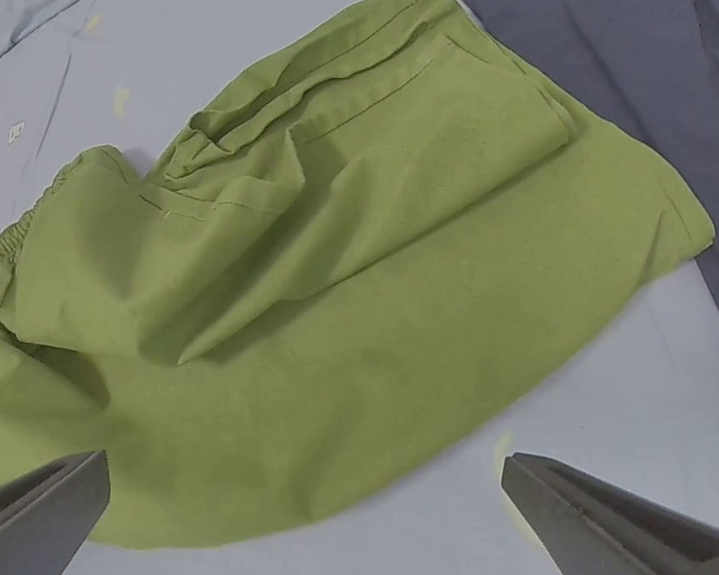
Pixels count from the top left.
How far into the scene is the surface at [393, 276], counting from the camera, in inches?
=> 8.4 inches or so.
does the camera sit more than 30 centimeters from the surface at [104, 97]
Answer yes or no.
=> Yes.
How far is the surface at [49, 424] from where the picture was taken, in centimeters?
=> Depth: 22.4 centimeters.
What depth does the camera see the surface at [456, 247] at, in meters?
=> I'd estimate 0.205 meters.
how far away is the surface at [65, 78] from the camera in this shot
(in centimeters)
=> The depth is 43.4 centimeters.
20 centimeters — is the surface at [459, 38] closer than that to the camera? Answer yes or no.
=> No.
